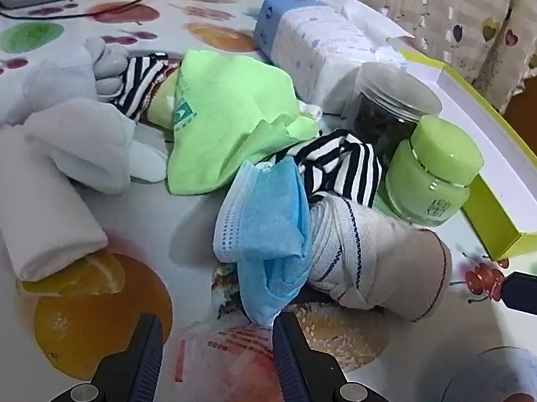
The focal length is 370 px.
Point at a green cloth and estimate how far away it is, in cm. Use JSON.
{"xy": [228, 109], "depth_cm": 20.7}
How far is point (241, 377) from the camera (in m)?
0.125
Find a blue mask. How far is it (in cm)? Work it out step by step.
Location: (264, 234)
Opposite edges: (213, 245), (311, 239)
Span in the image = sqrt((311 - 213)^2 + (245 - 239)^2) = 98 px
Real span ≈ 3.6 cm
Depth = focal length * real span / span in the image = 370 * 3.6 / 98 = 13.6 cm
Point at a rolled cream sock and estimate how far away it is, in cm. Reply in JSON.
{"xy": [383, 264], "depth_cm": 15.0}
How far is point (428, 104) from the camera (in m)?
0.220
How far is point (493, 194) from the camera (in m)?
0.210
